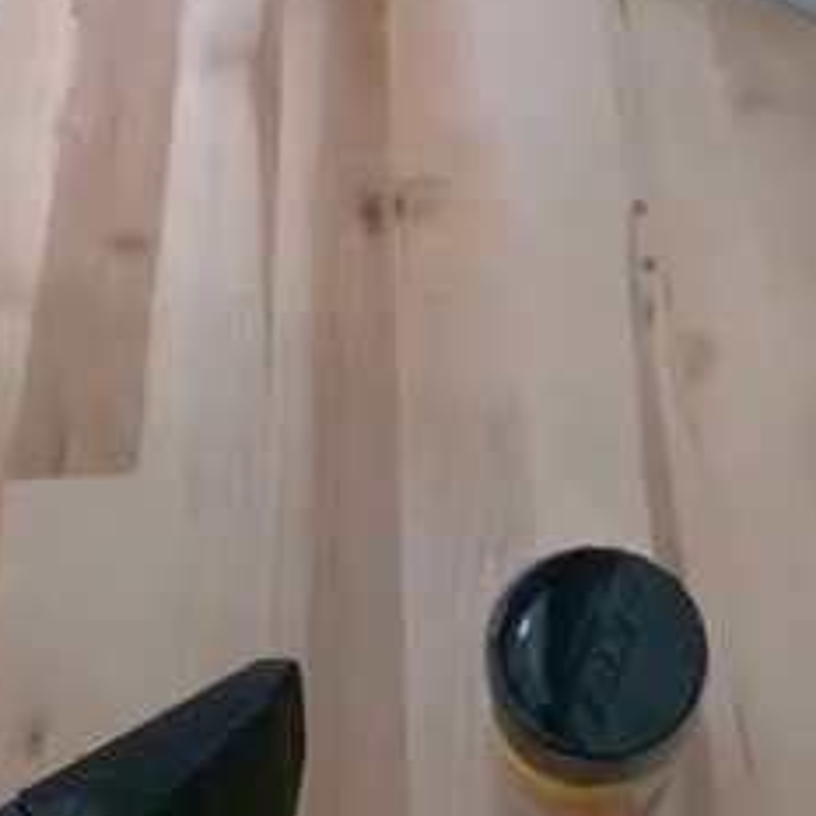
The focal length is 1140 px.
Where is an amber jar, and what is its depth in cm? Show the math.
Location: (593, 628)
Endpoints: (495, 705), (695, 705)
Span in pixels = 695 - 495 = 200 px
Actual span ≈ 3.9 cm
Depth = focal length * actual span / span in pixels = 1140 * 3.9 / 200 = 22.2 cm
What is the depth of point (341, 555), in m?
0.359
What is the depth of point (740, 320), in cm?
39.4
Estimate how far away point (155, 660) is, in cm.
34.6
